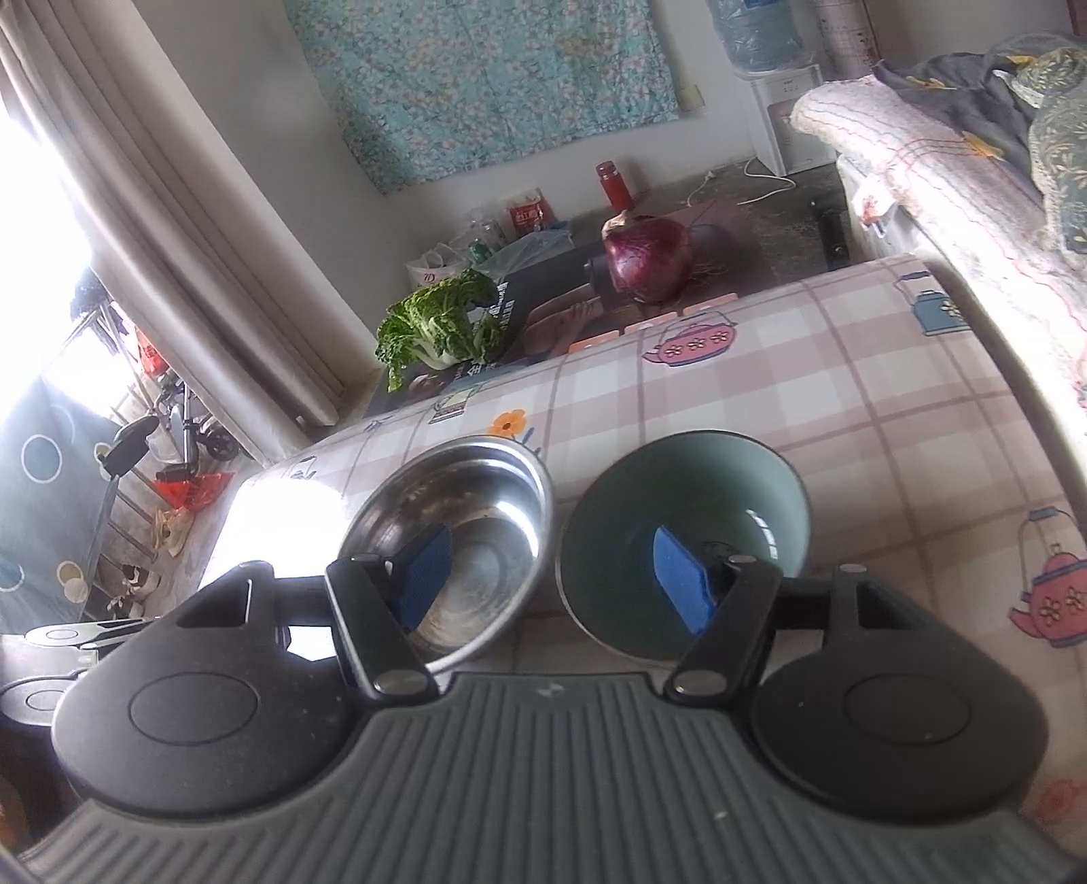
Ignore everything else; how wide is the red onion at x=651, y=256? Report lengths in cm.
8.7 cm

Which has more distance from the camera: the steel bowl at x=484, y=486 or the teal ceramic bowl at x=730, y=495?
The steel bowl

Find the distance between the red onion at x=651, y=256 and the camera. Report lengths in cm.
46.7 cm

